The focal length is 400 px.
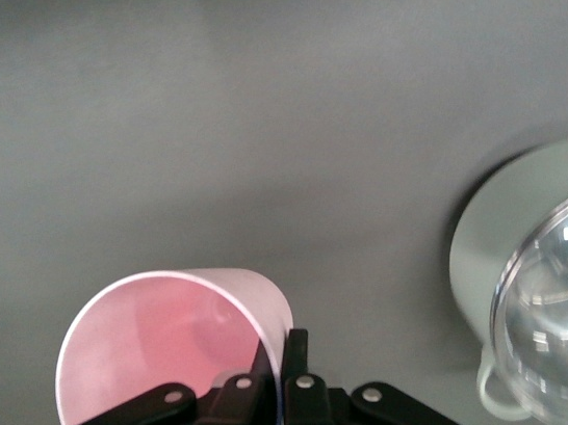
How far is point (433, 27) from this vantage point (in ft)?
1.23

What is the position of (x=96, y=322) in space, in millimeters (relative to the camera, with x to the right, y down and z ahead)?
(-73, 43, 158)

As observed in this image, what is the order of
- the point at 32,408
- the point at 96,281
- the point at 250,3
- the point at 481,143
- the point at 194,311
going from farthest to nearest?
the point at 32,408 → the point at 96,281 → the point at 481,143 → the point at 250,3 → the point at 194,311

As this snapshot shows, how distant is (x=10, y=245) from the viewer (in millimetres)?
483

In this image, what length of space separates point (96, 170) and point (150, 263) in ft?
0.39

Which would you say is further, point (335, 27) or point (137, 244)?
point (137, 244)

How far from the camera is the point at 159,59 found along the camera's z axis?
40.3 cm

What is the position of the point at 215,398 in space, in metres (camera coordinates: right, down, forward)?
(-0.019, 0.052, 0.112)

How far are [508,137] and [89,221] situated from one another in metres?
0.46

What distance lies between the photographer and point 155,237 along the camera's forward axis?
1.532ft

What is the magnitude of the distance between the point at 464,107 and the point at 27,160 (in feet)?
1.52

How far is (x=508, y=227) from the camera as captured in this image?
1.090 ft

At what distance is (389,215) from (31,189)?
398 millimetres

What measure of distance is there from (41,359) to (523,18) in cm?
68.2

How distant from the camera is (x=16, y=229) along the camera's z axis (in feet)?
1.56

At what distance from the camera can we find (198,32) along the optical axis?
0.39m

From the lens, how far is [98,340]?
0.16 metres

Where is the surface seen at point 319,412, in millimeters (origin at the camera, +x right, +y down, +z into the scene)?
(9, 50, 99)

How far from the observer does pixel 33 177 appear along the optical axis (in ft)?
1.48

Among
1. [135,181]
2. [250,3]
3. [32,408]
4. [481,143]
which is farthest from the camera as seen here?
[32,408]

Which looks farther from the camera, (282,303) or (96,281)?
(96,281)

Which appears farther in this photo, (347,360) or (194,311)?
(347,360)

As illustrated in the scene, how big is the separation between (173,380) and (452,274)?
0.33 m
